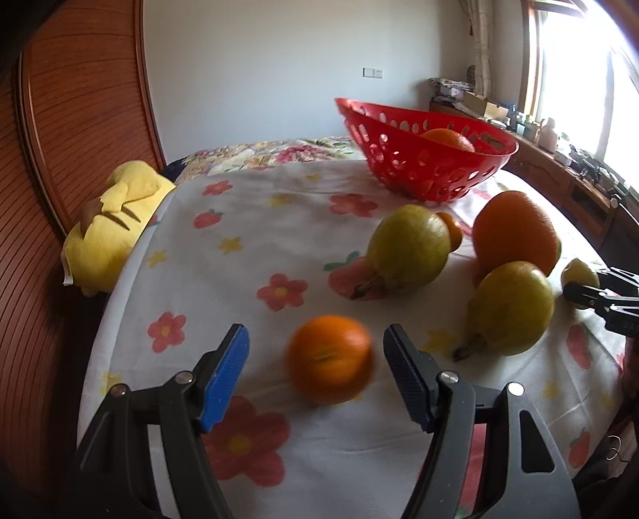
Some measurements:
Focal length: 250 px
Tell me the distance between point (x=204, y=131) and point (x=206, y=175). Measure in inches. Somewhere around 45.8 in.
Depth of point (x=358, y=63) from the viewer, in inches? Its depth is about 56.8 in.
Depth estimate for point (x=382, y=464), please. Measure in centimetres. Around 9.1 cm.
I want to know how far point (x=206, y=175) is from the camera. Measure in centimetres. Roughly 89.3 cm.
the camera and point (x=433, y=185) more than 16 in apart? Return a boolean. false
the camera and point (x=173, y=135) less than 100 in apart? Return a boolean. true
